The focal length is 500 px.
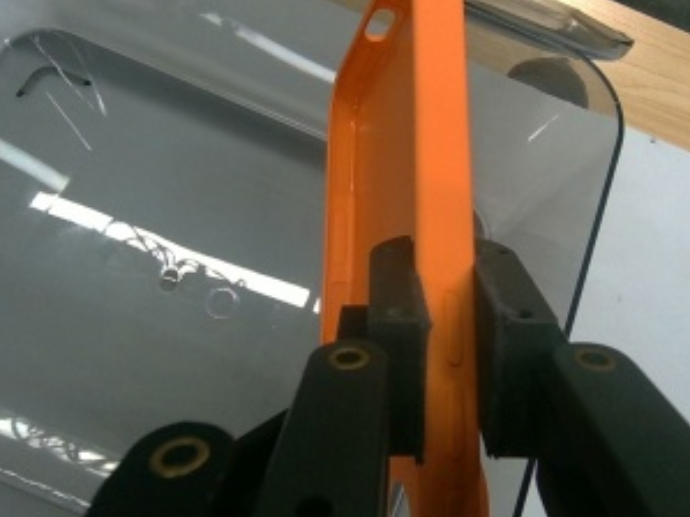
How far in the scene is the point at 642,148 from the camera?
232 mm

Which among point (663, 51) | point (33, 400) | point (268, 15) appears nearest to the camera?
point (33, 400)

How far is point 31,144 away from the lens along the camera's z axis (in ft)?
0.702

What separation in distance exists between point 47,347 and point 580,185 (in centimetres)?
19.0

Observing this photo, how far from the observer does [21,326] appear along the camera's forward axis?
19.4cm

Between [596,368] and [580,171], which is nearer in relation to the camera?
[596,368]

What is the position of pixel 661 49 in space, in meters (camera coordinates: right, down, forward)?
(0.187, -0.124, 0.278)

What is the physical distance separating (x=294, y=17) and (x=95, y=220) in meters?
0.128

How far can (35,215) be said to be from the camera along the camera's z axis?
0.676 feet

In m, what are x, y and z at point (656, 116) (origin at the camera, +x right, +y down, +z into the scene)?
(0.174, -0.080, 0.264)

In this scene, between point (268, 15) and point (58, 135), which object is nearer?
point (58, 135)

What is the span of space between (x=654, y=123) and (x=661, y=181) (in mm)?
55

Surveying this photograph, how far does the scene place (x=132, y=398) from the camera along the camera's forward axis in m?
0.189

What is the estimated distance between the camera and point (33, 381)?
0.189m

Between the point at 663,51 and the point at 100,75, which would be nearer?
the point at 100,75

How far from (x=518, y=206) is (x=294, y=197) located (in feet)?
0.325

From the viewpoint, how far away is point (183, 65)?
22.8 cm

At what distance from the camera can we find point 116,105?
22.1 centimetres

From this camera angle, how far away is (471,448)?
8.2cm

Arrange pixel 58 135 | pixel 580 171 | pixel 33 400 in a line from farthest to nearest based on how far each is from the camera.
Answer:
pixel 58 135 > pixel 33 400 > pixel 580 171

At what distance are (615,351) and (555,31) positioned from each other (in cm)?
10.7

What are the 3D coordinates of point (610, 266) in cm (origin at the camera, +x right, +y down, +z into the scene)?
(11.9, 0.4, 21.5)

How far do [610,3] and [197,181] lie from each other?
0.261m
